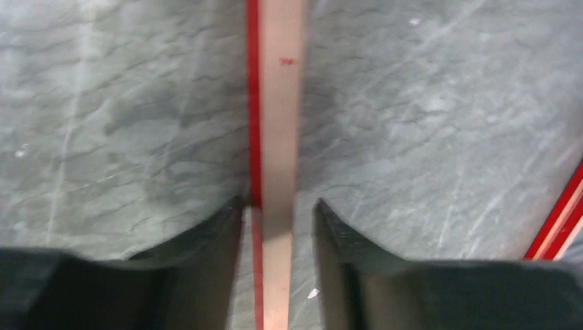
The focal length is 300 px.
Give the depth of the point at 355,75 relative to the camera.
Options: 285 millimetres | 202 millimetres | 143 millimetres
143 millimetres

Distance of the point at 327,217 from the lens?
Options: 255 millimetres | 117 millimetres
117 millimetres

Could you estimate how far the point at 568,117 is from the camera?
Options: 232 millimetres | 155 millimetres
232 millimetres

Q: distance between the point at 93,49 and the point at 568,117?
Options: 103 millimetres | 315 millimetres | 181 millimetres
315 millimetres

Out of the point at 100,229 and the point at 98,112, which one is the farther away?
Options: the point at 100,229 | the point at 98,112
the point at 100,229

